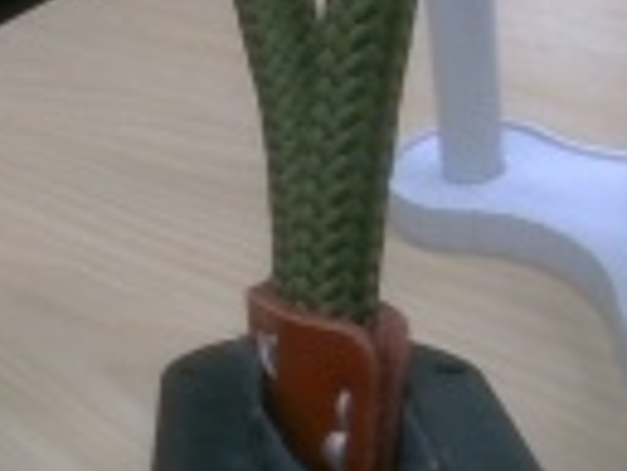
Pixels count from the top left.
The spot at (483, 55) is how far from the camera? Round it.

0.33 m

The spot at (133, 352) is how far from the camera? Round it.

0.33 m

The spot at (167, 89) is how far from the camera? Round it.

0.48 m

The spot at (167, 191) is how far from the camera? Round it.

0.41 m

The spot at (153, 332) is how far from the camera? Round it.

0.33 m

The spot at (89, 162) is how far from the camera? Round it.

0.44 m

